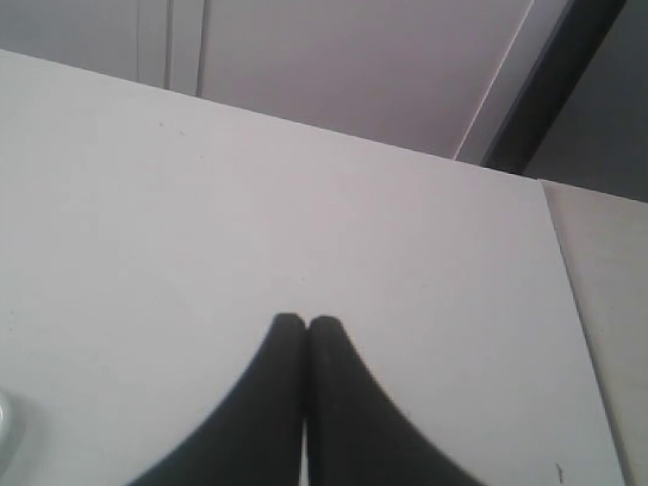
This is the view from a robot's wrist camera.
Please identify which of pixel <97, 94> and pixel <240, 92> is nearest the camera.
pixel <97, 94>

which of pixel <627, 88> and pixel <334, 243> does the camera see from farther away
pixel <627, 88>

Need depth of pixel <145, 313> from the camera. Measure in metres.
approximately 0.469 meters

How far does the camera sit from pixel <218, 206>? Measure in metres.
approximately 0.572 meters

How far does the camera sit from pixel <340, 186>? Measure in metres.
approximately 0.634 meters

Can you measure pixel <218, 206> to pixel <145, 313>? Measure in metres.
approximately 0.143 meters

How far is pixel <340, 186> to pixel <627, 88>? Measure in metres.
approximately 0.570 meters

Any idea how far pixel <334, 243> is from pixel <240, 92>? Measure in metres.
approximately 0.645 meters

